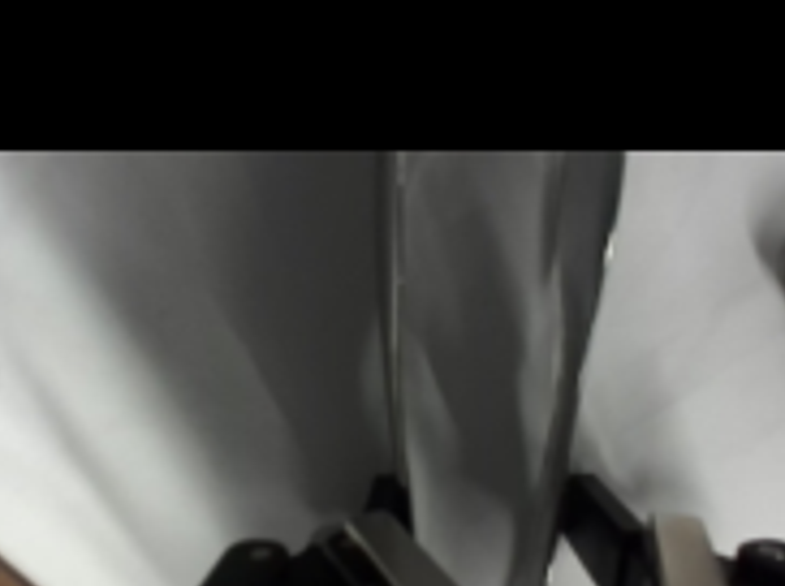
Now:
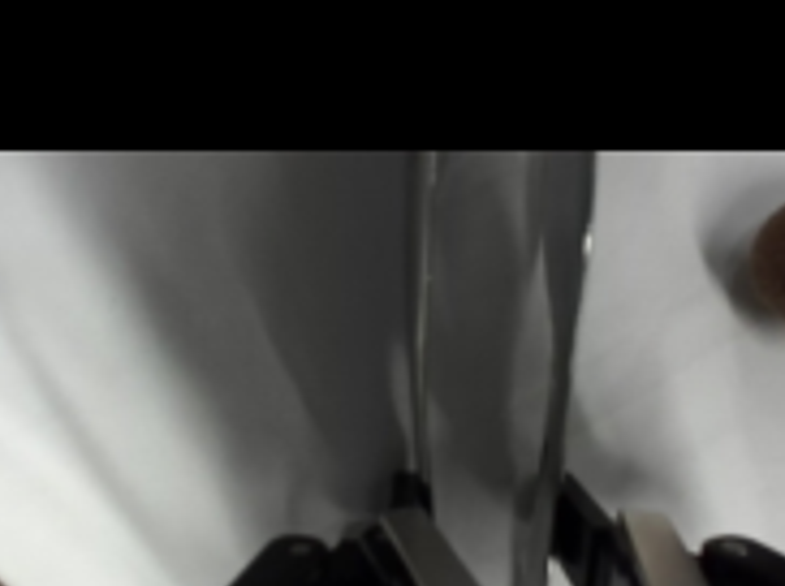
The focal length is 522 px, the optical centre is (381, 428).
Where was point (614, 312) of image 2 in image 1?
[665, 307]
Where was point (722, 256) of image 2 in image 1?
[775, 246]
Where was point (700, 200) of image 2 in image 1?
[752, 189]
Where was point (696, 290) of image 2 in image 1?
[749, 282]
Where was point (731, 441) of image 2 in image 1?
out of view
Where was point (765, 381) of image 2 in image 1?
out of view
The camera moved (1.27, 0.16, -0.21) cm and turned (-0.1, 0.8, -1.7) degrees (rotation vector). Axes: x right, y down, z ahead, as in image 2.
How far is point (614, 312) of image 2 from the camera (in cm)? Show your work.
In image 1: (665, 307)
Lens distortion: small
Without the rotation = (665, 307) rotated by (0.1, -0.8, 1.7) degrees = (659, 315)
Shift in x = 659 - 614 = 45 px
Pixels from centre = 659 - 381 = 278 px
Depth = (focal length · move right - pixels from centre · move ahead) / shift = (522 · 1.27 - 278 · (-0.21)) / 45 = (662.94 - (-58.38)) / 45 = 721.32 / 45 = 16.0 cm
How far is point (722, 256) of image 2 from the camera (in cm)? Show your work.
In image 1: (775, 246)
Lens distortion: small
Without the rotation = (775, 246) rotated by (0.1, -0.8, 1.7) degrees = (769, 258)
Shift in x = 769 - 722 = 47 px
Pixels from centre = 769 - 381 = 388 px
Depth = (focal length · move right - pixels from centre · move ahead) / shift = (522 · 1.27 - 388 · (-0.21)) / 47 = (662.94 - (-81.48)) / 47 = 744.42 / 47 = 15.8 cm
